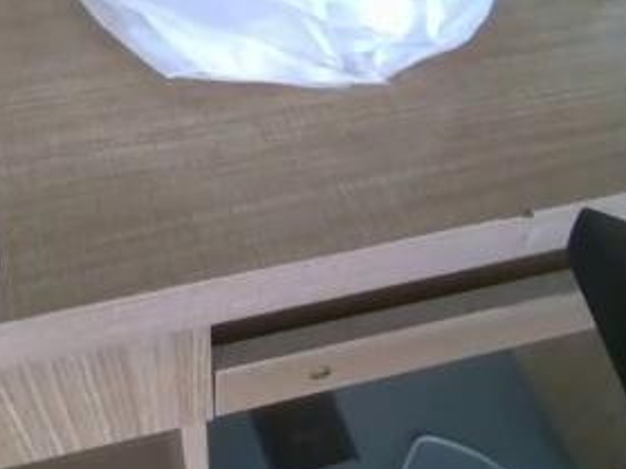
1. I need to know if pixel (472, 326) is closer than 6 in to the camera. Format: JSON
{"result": false}
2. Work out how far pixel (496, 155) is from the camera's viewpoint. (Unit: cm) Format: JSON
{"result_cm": 31.3}
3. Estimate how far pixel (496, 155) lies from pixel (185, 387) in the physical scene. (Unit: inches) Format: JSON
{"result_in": 6.8}
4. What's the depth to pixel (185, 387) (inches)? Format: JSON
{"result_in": 13.6}
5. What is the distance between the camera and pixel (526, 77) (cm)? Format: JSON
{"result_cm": 34.6}
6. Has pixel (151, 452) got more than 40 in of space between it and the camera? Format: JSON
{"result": false}
